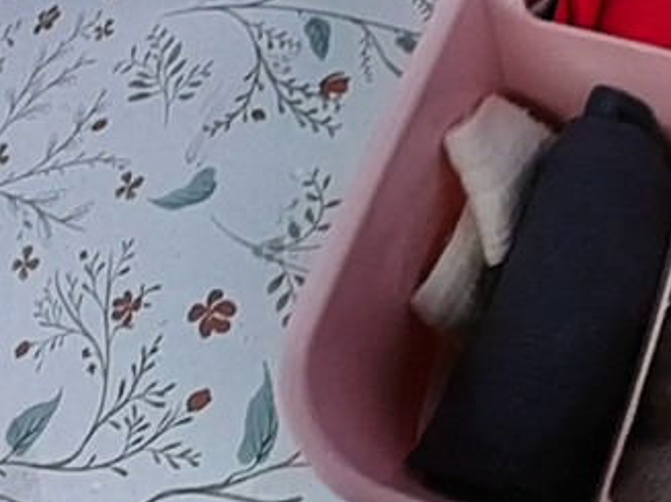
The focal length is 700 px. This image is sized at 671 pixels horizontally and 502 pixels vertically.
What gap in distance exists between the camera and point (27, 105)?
11.95 inches

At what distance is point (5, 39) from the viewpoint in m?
0.332

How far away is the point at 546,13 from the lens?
180mm

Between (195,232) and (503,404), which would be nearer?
(503,404)

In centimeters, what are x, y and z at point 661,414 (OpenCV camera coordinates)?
(6.7, 3.5, 13.1)

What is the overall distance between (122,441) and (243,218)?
0.088m

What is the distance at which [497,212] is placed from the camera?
161mm

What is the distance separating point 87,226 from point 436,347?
153 mm

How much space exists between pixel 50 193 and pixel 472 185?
191 mm

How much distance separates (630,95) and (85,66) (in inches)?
9.42

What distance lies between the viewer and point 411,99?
0.471 ft

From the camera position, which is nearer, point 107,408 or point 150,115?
point 107,408

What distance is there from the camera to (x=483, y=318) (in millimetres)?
156

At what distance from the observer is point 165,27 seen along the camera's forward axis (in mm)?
294

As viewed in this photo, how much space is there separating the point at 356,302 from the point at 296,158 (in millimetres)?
115

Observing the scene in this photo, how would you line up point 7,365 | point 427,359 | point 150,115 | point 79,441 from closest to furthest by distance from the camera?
point 427,359 → point 79,441 → point 7,365 → point 150,115

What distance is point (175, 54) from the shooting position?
28.5 centimetres

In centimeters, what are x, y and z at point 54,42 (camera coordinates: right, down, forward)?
(-14.0, -10.0, 31.6)

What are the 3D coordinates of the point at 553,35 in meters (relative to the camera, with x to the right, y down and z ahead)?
(0.052, -0.053, 0.160)

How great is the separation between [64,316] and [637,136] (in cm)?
20.6

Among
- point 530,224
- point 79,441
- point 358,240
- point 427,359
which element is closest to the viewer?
point 358,240

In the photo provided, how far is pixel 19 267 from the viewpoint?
0.267m

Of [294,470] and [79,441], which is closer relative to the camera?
[294,470]
